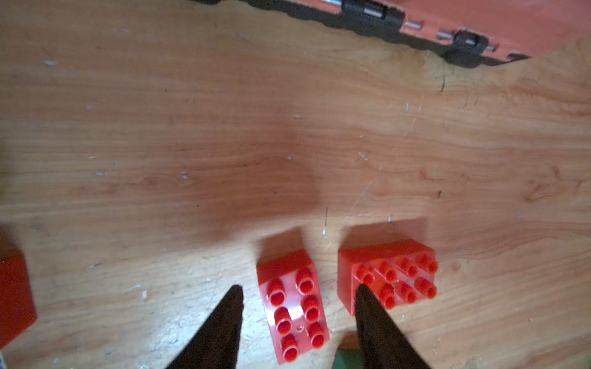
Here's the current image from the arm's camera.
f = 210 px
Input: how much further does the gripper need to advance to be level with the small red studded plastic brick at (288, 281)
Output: 1.5 centimeters.
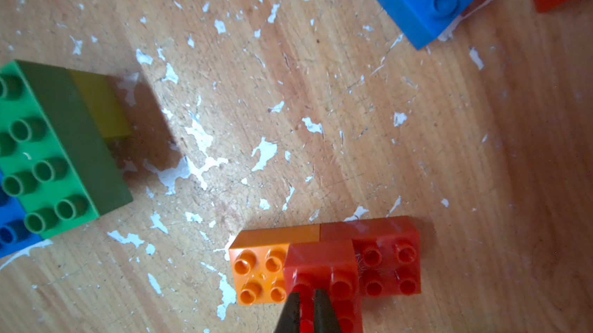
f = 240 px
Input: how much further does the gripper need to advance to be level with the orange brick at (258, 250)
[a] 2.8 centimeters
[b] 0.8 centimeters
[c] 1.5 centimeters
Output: [a] 2.8 centimeters
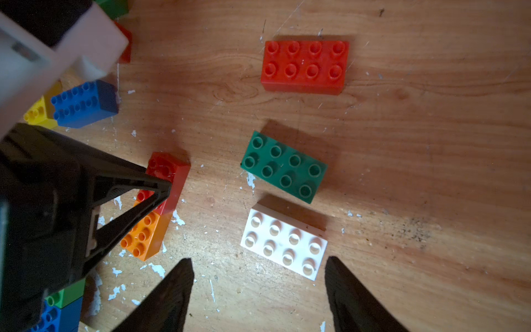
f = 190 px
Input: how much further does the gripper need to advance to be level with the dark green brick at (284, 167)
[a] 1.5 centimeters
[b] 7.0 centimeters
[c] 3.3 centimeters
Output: [b] 7.0 centimeters
